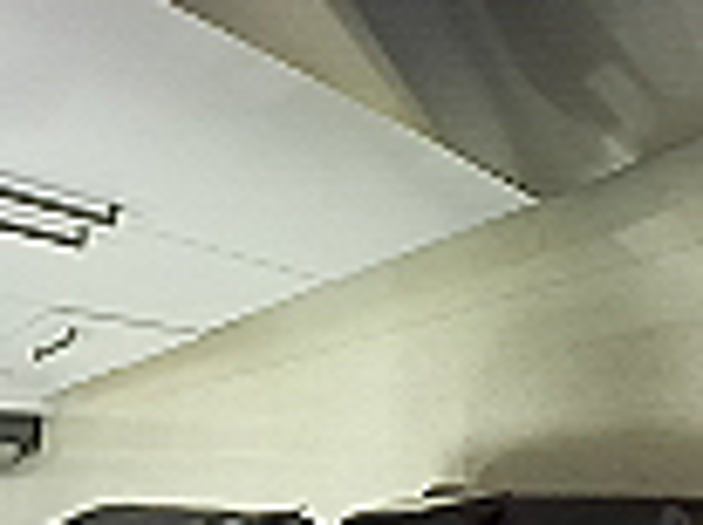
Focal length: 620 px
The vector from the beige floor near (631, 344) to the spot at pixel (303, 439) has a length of 29.0 in.
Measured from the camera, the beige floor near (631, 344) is 32.1 in away.
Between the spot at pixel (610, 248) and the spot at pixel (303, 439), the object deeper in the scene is the spot at pixel (303, 439).
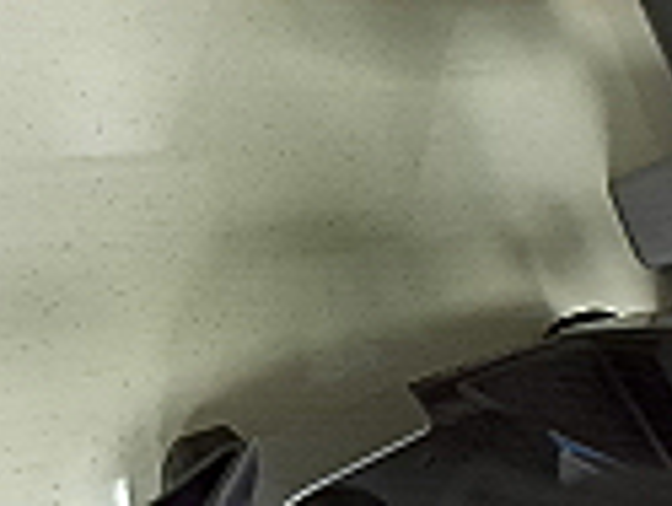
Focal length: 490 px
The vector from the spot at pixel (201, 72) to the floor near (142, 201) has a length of 8.4 in.
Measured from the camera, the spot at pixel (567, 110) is 40.8 in away.
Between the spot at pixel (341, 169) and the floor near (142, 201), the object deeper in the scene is the spot at pixel (341, 169).
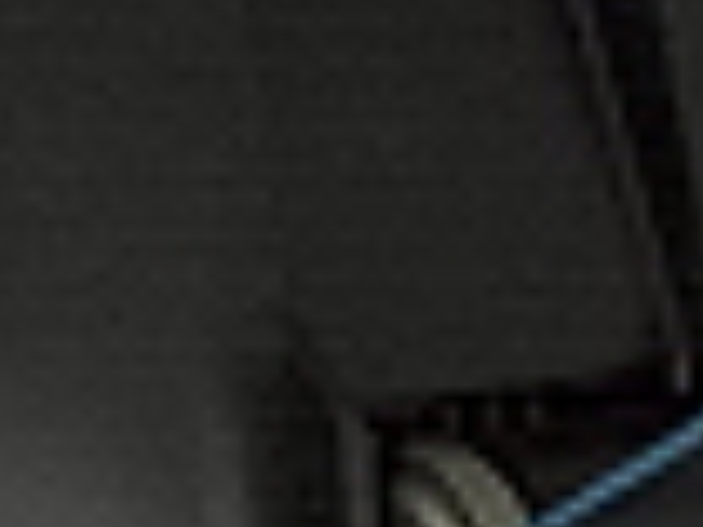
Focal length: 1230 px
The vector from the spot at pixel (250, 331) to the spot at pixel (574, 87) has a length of 8.6 in.
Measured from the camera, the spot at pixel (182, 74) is 18.1 in away.
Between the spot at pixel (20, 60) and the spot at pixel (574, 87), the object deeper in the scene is the spot at pixel (574, 87).
